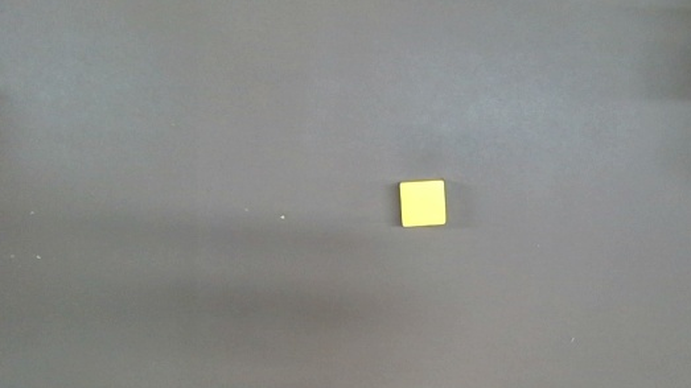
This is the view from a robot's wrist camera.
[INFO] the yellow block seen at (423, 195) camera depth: 57 centimetres
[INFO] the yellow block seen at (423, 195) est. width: 5 centimetres
